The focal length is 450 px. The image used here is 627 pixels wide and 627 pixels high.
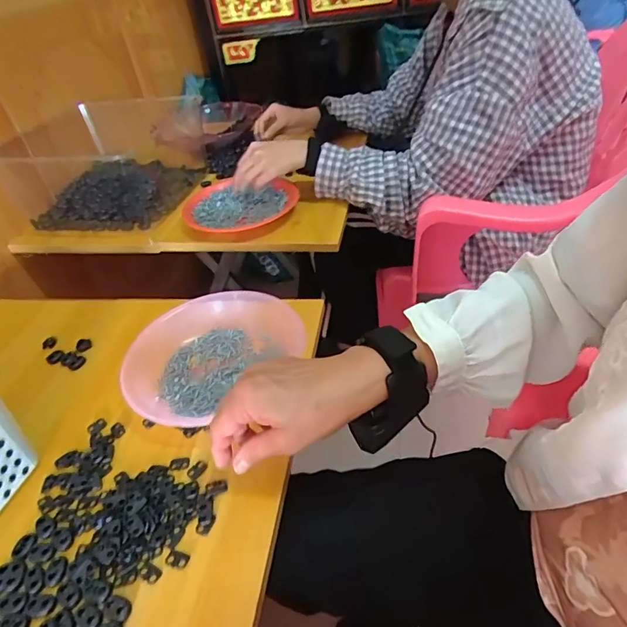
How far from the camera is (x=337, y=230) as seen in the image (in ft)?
2.30

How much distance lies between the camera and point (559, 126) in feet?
2.32

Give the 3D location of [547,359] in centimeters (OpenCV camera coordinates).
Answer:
(19.0, 3.7, 36.8)

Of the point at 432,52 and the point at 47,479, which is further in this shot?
the point at 432,52

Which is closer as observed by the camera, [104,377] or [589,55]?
[104,377]

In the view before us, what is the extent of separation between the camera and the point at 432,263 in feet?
2.64

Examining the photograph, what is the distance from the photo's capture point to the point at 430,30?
85.4 centimetres

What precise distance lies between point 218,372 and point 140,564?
19.2 centimetres

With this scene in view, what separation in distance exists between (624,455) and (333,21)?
1.45 m

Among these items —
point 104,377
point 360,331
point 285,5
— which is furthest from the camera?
point 285,5

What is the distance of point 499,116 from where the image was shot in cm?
65.7

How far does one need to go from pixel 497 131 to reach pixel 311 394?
0.54 m

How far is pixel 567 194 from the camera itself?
770 millimetres

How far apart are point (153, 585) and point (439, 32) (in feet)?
3.11

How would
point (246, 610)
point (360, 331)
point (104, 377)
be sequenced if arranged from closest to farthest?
point (246, 610)
point (104, 377)
point (360, 331)

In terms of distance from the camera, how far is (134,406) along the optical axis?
0.44 meters

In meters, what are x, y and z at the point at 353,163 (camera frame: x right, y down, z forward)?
(0.064, -0.243, 0.734)

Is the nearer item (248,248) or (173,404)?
(173,404)

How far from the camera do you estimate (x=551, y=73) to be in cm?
66.5

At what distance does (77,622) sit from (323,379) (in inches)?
9.68

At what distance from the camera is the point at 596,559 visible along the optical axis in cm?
27.7

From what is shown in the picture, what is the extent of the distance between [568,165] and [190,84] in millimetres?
1042

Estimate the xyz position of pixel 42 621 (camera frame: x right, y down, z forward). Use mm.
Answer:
(-196, 223, 328)
